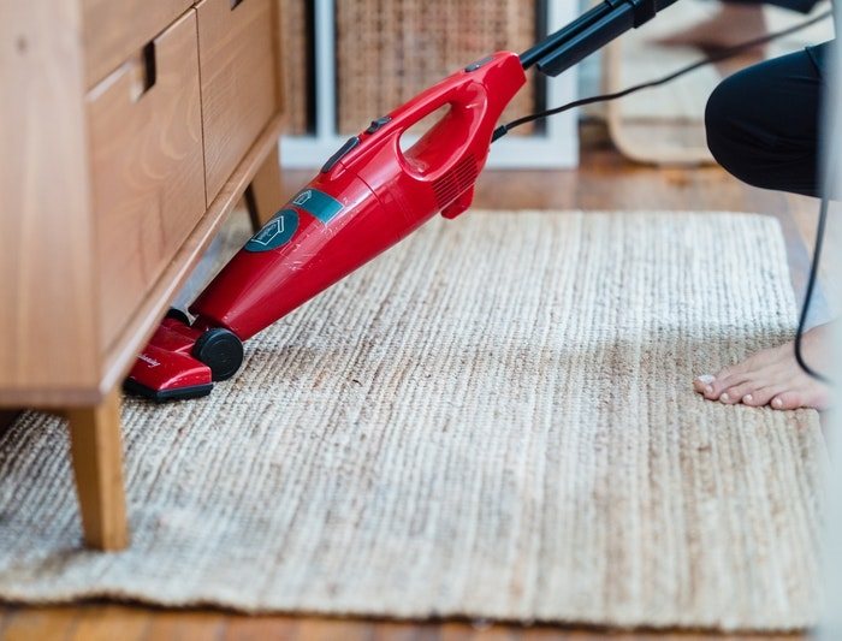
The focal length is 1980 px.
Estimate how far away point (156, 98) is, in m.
2.09
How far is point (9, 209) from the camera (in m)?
1.84
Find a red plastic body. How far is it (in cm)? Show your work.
Position in the image: (347, 214)
Opposite edges: (141, 384), (523, 73)
Size in pixels = sqrt((523 - 141)**2 + (384 - 73)**2) = 493 px
True size ~ 58.0 cm
Depth = focal length * true size / size in pixels = 1980 * 58.0 / 493 = 232.9 cm
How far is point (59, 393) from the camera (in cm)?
188.2
